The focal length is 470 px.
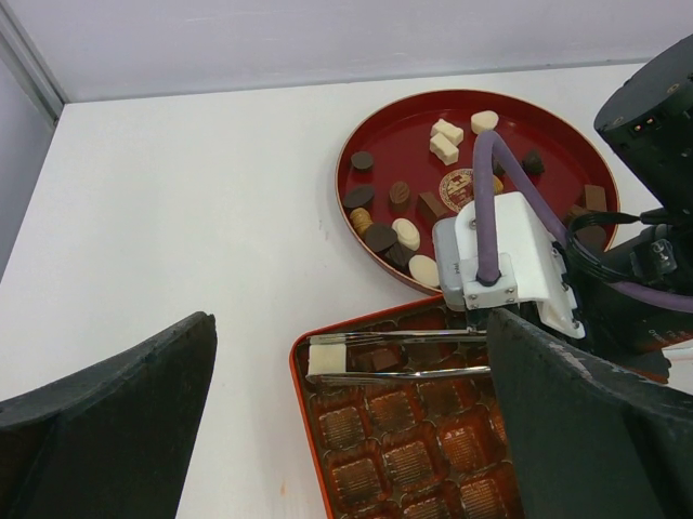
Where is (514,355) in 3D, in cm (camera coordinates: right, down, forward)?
(4.4, 2.5, 12.2)

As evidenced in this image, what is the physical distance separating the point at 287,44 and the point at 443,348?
44.7 centimetres

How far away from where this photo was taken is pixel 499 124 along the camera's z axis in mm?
574

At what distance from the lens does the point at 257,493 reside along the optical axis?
364 mm

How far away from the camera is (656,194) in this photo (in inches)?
7.65

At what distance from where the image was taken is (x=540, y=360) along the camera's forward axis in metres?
0.10

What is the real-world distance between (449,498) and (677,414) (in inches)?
12.87

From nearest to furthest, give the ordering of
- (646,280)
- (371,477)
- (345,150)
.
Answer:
(646,280)
(371,477)
(345,150)

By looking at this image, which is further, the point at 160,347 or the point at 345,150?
the point at 345,150

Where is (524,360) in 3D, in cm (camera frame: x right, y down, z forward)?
(4.4, 2.5, 11.5)

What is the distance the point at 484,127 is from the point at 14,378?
54.9 centimetres

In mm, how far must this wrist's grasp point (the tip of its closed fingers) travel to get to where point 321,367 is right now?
235

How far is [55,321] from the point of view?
45.2 centimetres

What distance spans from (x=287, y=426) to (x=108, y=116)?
472 millimetres

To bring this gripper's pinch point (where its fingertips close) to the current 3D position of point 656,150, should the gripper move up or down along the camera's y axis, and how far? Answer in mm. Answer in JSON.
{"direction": "up", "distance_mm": 62}

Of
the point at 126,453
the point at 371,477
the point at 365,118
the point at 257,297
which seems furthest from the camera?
the point at 365,118

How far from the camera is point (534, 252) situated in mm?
204

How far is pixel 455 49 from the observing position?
641 mm

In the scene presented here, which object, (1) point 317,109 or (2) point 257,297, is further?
(1) point 317,109

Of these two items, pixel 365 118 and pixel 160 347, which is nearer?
pixel 160 347

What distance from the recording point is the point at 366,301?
45.4 centimetres

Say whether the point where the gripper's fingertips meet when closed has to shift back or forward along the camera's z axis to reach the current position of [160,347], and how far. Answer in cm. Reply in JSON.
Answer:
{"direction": "back", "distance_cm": 4.0}

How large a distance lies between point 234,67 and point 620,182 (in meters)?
0.51

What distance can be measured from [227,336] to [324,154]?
250mm

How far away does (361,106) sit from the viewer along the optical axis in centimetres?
60.9

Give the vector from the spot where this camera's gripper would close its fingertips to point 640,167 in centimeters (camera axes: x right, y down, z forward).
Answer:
(12.0, -5.7, 3.9)

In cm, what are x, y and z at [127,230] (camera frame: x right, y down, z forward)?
(-23.7, -3.1, 50.9)
